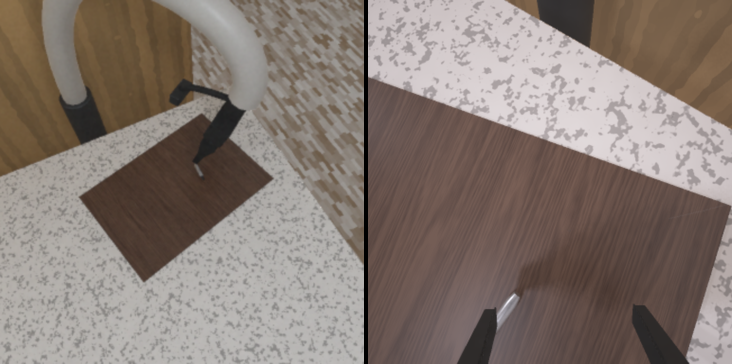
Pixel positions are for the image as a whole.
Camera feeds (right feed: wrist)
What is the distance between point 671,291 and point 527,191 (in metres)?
0.122

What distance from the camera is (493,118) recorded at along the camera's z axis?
0.643ft

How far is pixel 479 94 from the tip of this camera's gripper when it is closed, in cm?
17.8

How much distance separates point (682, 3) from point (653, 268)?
0.479 m

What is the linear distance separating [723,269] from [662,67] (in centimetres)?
54.6

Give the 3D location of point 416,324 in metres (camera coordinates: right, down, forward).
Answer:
(-0.098, 0.104, 0.174)

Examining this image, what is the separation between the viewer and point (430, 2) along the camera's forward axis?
220 millimetres

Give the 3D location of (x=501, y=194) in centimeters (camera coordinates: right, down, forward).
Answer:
(-3.7, 0.9, 18.3)

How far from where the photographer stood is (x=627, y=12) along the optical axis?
19.61 inches

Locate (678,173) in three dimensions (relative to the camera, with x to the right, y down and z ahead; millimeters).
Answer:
(95, -6, 176)

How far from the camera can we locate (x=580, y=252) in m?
0.171

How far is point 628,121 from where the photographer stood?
0.185 meters

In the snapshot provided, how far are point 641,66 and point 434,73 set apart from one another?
0.556 metres

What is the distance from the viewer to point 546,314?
167 mm

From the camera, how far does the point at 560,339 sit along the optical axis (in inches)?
6.44

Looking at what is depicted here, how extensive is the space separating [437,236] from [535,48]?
0.572ft

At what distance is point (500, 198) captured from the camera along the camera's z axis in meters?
0.183

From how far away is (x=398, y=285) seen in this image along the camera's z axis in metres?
0.179

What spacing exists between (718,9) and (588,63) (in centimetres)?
36.3
